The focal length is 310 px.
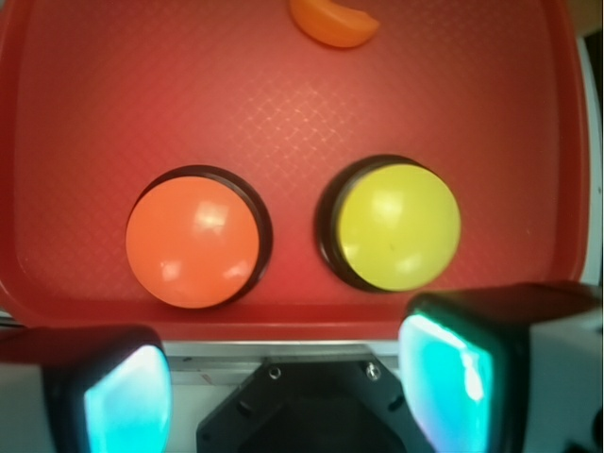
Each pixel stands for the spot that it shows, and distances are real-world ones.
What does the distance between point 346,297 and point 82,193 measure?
0.588ft

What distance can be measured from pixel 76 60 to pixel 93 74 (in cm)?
1.5

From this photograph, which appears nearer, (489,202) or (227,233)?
(227,233)

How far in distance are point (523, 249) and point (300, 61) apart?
20.2cm

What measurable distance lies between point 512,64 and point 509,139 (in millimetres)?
55

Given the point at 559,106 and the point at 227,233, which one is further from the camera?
the point at 559,106

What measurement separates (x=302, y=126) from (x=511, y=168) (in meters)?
0.150

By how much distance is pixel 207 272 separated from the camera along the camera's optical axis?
0.159m

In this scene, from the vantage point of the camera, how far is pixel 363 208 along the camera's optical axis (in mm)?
168

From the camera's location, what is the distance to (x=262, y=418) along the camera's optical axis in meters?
0.178

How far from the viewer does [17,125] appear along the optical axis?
18.0 centimetres

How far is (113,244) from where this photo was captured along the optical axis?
190mm

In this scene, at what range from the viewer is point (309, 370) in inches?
7.18

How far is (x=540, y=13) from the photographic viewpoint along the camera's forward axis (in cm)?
20.6

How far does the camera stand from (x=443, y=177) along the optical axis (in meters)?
0.205

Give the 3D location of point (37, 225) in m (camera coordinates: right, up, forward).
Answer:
(-0.157, 0.004, 0.185)

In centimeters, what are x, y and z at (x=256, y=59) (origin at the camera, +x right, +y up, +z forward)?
(-1.9, 10.7, 19.1)

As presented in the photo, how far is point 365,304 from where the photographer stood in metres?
0.206

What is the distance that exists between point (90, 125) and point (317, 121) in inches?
5.55

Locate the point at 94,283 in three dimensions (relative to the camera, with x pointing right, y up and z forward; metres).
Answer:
(-0.121, -0.033, 0.190)
